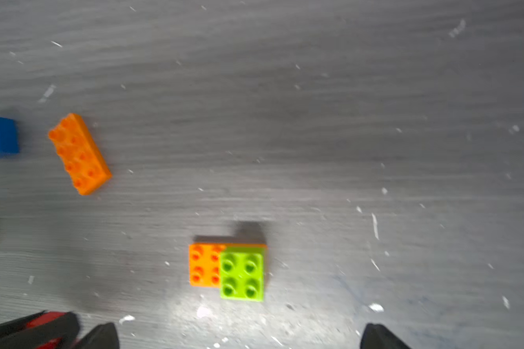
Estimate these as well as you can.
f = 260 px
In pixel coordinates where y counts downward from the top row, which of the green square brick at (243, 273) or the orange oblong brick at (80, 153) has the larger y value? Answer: the green square brick
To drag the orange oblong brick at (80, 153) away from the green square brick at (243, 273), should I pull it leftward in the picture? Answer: yes
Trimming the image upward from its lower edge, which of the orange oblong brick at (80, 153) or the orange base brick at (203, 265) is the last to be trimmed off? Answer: the orange oblong brick
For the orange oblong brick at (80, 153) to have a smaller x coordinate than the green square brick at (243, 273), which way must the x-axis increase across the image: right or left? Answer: right
